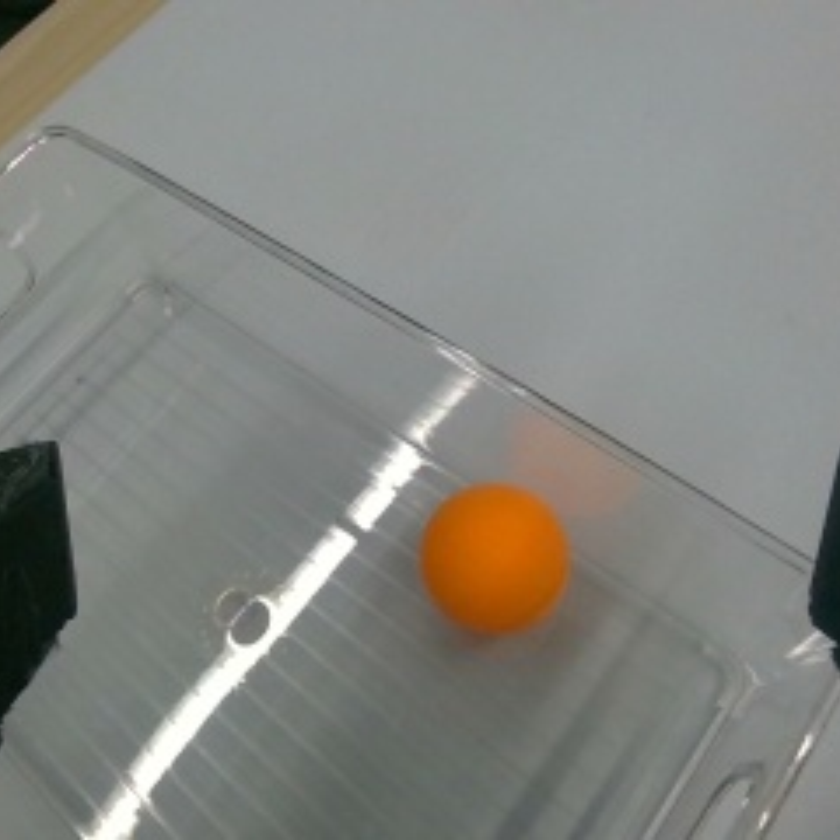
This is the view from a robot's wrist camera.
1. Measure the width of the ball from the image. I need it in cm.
~3.8 centimeters
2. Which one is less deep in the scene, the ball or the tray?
the ball
